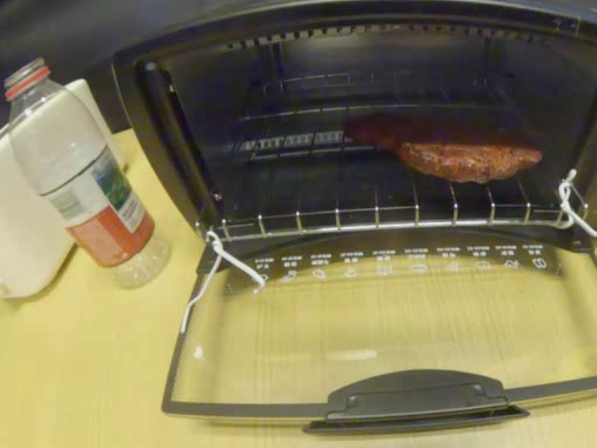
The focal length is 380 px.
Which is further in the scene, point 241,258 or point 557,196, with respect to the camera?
point 241,258

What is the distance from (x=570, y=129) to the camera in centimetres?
18.7

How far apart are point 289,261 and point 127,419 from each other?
0.176 meters

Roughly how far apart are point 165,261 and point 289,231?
132 mm

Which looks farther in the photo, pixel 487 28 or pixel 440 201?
pixel 440 201

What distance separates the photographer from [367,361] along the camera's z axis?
202 mm

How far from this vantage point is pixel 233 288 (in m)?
0.264

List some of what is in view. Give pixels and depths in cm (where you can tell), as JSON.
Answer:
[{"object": "electric oven", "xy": [382, 52]}, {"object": "table", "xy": [60, 423]}, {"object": "glass door", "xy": [408, 323]}, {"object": "bottle", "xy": [81, 179]}, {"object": "door handle", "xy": [416, 400], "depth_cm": 14.5}]

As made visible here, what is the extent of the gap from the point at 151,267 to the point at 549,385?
11.74 inches

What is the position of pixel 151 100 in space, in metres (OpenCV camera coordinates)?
(-0.092, -0.085, 0.202)

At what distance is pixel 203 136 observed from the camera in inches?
9.70

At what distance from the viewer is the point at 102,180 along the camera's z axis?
0.246 metres

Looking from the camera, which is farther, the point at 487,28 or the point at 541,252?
the point at 541,252

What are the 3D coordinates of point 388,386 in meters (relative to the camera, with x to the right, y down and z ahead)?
(0.039, 0.085, 0.156)

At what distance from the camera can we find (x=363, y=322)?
22.2cm

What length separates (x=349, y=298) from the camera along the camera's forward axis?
23.9 cm

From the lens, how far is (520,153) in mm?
211

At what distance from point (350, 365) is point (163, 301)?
0.161 metres
